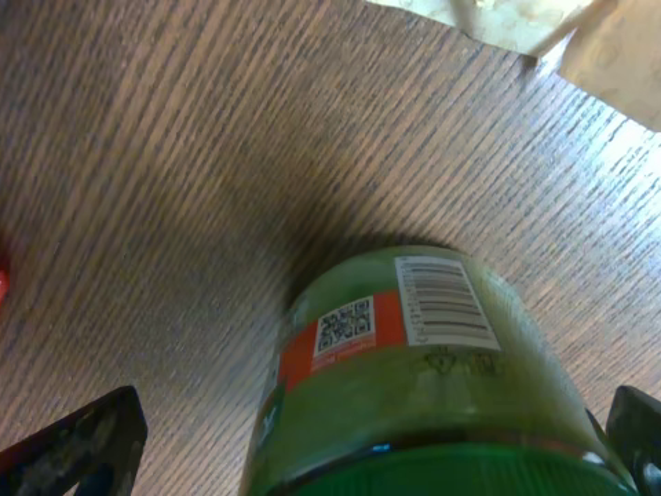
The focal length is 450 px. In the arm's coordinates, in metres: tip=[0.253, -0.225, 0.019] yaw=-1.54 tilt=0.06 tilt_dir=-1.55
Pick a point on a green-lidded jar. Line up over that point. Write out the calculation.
Green-lidded jar: at (422, 404)
Going straight down, the gripper lands at: (374, 329)
Gap right in the picture ≈ 0.004 m
Gap up in the picture ≈ 0.026 m, ignoring height (the point only appears below the landing spot because of the viewpoint)
Picture right, in the arm's axes = (cos(yaw), sin(yaw)) = (cos(-1.54), sin(-1.54)) = (0.031, -1.000)
Picture up, in the arm's axes = (-sin(yaw), cos(yaw)) = (1.000, 0.031)
Move = gap right × picture right + gap up × picture up = 0.004 × (0.031, -1.000) + 0.026 × (1.000, 0.031) = (0.026, -0.003) m
New position = tip + move = (0.253, -0.225) + (0.026, -0.003) = (0.279, -0.228) m
Length of the move = √(0.026² + (-0.003)²) = 0.026 m
Already lined up (within 0.02 m)? 0.026 ≥ 0.02, so no
